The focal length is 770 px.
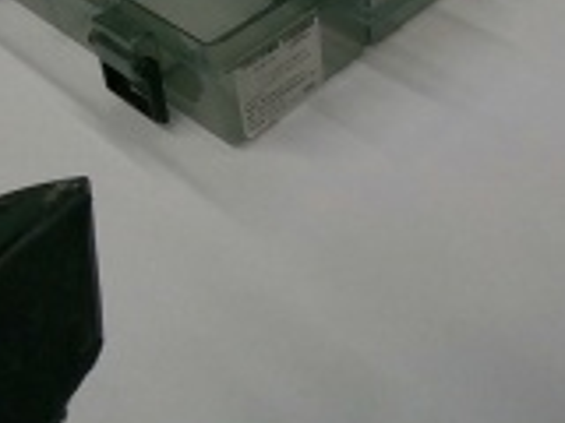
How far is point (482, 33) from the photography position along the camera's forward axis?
26.5 centimetres

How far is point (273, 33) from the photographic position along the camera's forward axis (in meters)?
0.219

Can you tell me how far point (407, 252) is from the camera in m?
0.208

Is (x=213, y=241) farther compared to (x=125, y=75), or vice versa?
(x=125, y=75)

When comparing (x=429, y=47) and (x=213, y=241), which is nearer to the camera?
(x=213, y=241)

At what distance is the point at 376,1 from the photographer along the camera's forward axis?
0.250m

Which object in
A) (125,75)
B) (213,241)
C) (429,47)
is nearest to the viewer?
(213,241)

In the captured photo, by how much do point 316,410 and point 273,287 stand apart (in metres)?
0.037

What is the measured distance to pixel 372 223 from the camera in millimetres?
216

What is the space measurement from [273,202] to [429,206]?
0.045 m

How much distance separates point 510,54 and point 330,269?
107 mm

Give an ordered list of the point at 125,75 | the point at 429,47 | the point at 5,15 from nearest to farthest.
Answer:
the point at 125,75 → the point at 429,47 → the point at 5,15

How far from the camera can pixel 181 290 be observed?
8.31 inches

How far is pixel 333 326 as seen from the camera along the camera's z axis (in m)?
0.197

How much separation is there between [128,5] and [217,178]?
0.185ft

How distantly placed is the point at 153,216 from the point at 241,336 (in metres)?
0.050

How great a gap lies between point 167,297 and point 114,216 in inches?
1.36

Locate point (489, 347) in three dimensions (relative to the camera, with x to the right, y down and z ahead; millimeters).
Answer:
(51, 33, 186)

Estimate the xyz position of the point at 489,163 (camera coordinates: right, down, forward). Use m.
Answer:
(0.062, -0.014, 0.224)

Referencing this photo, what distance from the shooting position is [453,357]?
186mm

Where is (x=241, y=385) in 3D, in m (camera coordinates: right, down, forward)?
(-0.009, 0.041, 0.190)

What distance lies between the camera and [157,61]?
231mm
